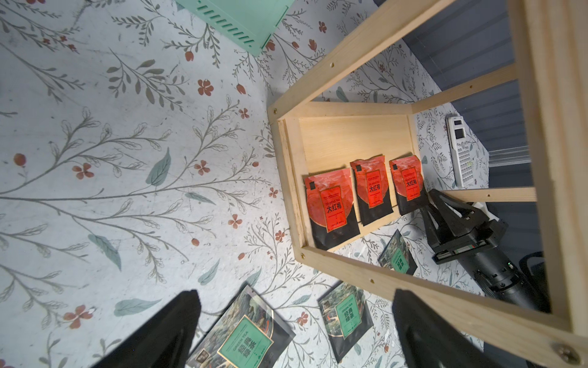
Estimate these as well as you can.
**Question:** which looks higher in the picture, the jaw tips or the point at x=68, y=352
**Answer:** In the picture, the jaw tips appear higher than the point at x=68, y=352.

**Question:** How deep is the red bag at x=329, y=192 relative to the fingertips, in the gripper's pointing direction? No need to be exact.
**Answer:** It's 17 centimetres.

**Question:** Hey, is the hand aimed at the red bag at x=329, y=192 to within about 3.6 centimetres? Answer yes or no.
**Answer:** No

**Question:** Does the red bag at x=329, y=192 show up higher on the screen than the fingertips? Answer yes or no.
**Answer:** Yes.

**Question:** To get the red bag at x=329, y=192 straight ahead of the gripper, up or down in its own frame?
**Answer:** The gripper should go down.

